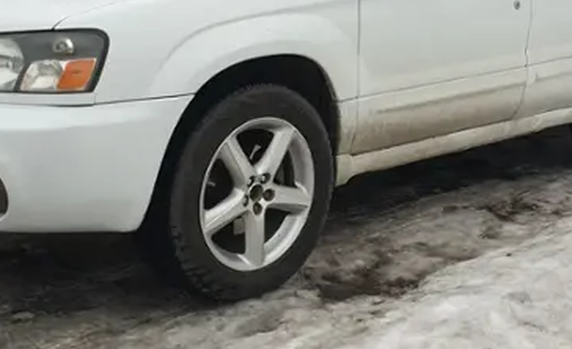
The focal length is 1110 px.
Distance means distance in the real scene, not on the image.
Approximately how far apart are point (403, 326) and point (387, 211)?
1344 millimetres

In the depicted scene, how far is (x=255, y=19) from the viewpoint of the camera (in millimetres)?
3800

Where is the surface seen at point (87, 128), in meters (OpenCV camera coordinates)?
(-0.60, -0.14, 3.41)

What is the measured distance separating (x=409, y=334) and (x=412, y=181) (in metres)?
1.92

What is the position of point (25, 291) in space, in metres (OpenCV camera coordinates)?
(-0.93, 0.42, 4.08)

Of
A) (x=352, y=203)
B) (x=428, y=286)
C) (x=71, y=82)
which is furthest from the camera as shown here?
(x=352, y=203)

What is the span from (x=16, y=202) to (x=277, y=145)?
37.4 inches

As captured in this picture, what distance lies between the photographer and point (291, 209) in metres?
4.07

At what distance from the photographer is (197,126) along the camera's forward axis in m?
3.69

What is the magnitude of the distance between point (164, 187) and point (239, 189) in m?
0.30

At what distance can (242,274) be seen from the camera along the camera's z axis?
3.92 m

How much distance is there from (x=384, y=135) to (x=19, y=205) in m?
1.55

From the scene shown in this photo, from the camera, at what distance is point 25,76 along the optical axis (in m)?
3.44

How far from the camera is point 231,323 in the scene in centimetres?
382

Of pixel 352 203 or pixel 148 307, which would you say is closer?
pixel 148 307

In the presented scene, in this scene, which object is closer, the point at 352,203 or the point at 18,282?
the point at 18,282

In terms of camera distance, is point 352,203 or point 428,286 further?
point 352,203

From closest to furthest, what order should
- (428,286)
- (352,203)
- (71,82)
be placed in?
1. (71,82)
2. (428,286)
3. (352,203)

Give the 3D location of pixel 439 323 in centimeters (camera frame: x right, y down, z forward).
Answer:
(52, 50, 378)

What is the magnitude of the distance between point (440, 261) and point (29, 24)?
1.90m

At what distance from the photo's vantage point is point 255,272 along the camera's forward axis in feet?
13.0

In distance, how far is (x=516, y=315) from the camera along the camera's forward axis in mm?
3869

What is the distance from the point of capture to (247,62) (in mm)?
3862
